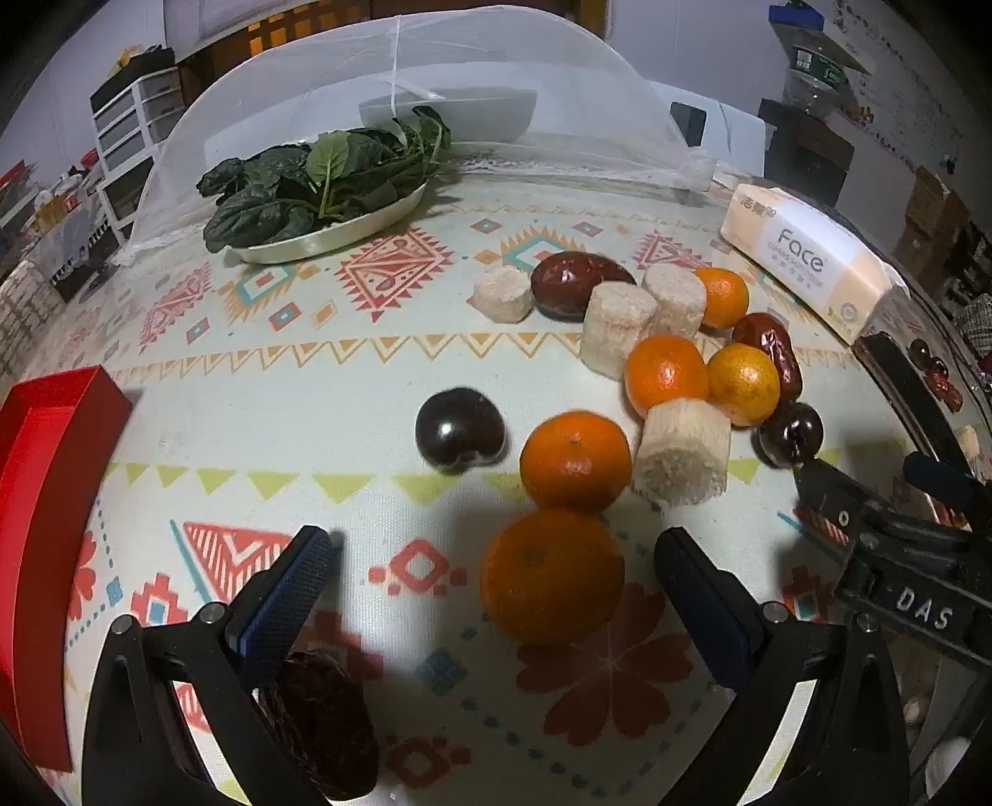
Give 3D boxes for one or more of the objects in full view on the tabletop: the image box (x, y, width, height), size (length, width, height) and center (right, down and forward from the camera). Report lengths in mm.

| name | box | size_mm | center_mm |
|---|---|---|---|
| beige sugarcane piece | [632, 398, 99, 107] | [31, 20, 32] | [59, 18, 113] |
| dark red cherry | [415, 388, 92, 84] | [27, 21, 24] | [-11, 12, 122] |

